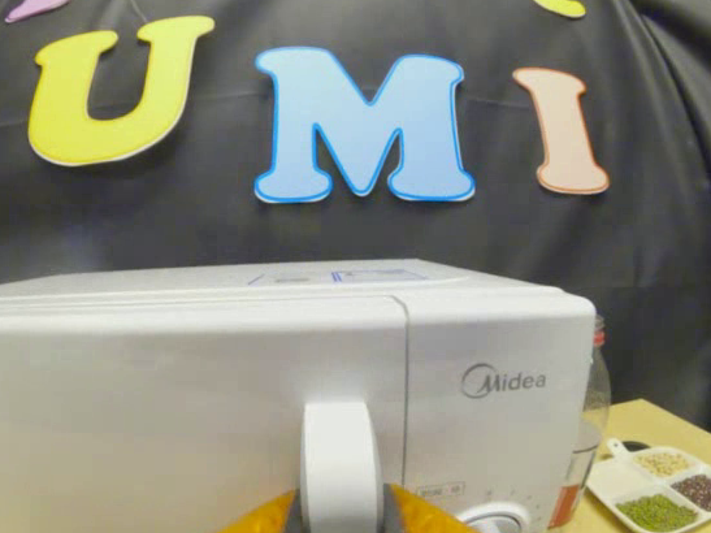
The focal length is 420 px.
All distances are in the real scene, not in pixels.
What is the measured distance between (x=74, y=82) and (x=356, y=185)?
1.789 feet

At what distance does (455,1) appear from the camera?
69.0 cm

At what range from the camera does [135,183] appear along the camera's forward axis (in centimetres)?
55.3

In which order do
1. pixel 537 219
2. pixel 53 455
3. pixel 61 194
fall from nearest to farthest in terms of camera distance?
pixel 53 455 → pixel 61 194 → pixel 537 219

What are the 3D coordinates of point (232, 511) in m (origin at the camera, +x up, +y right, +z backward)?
(-0.108, -0.048, -0.131)

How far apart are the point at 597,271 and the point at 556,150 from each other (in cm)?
26.4

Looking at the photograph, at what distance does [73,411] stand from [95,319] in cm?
4.4

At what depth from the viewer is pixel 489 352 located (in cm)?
14.1

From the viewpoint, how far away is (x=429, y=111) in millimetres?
654

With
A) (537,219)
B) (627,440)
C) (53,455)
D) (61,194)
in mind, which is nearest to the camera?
(53,455)

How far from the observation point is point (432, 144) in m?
0.648

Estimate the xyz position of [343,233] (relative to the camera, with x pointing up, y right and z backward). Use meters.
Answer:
(0.056, -0.017, -0.612)

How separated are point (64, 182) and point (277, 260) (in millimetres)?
377

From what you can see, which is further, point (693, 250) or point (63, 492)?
point (693, 250)

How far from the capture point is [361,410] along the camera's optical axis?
13.4cm

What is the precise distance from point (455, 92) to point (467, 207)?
0.798 ft

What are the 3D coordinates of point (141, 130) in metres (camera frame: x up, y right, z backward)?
(0.251, -0.331, -0.559)

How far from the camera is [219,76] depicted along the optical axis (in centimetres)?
59.2

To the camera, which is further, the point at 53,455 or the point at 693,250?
the point at 693,250

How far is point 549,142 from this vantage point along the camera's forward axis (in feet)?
2.261

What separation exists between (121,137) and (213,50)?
231 mm

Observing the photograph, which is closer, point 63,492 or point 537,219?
point 63,492

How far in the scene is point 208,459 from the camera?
0.133 meters
